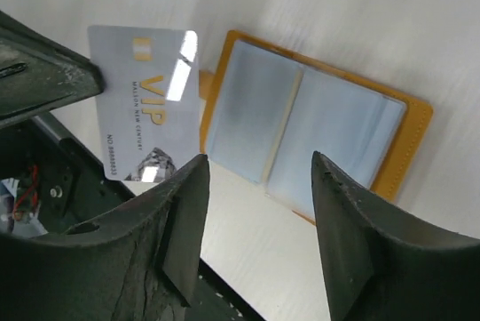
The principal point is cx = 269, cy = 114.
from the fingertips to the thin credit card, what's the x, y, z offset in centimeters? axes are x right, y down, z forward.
-5.5, -2.5, 2.1
